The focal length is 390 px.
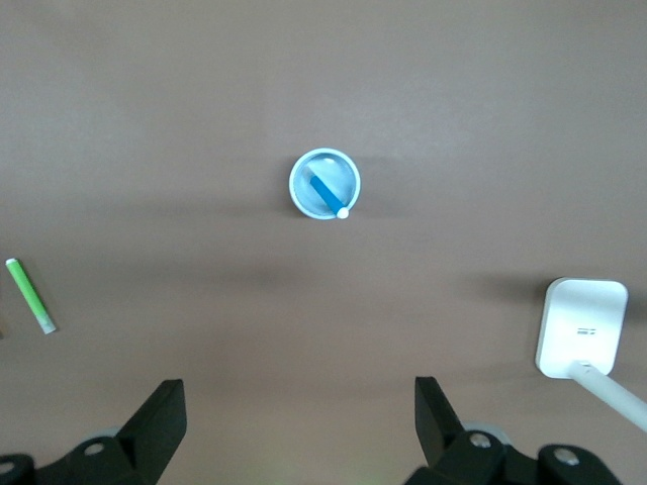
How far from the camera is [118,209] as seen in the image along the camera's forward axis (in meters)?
0.603

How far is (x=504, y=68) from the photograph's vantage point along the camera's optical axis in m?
0.554

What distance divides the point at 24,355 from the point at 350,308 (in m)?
0.557

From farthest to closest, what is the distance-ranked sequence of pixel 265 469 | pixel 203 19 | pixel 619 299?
pixel 265 469
pixel 619 299
pixel 203 19

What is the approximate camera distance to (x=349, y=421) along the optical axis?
0.675 metres

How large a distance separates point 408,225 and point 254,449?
1.557ft

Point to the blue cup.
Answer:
(342,170)

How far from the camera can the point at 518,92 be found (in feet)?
1.839

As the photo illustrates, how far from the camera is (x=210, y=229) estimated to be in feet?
1.994

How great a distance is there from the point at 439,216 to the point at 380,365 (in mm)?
263

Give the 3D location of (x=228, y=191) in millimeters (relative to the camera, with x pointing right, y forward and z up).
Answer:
(-148, 596, 80)

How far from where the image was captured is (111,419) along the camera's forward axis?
68.0cm

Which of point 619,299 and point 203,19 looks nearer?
point 203,19

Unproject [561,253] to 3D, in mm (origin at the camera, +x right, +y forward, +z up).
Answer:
(369, 608, -14)

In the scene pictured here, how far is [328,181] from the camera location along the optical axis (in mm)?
581

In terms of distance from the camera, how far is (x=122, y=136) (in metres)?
0.581

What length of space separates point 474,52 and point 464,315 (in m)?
0.397

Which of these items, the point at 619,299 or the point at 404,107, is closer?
the point at 404,107
